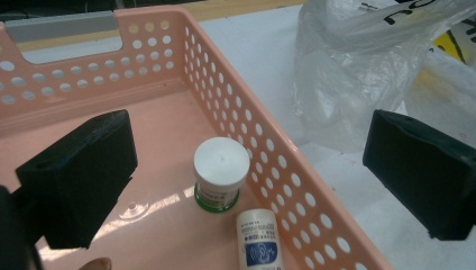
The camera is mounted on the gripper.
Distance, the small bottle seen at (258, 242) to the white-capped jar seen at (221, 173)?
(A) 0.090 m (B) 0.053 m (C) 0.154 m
B
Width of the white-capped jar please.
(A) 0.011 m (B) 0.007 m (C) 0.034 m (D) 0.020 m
C
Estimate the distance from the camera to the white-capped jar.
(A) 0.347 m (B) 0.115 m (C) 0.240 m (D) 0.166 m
D
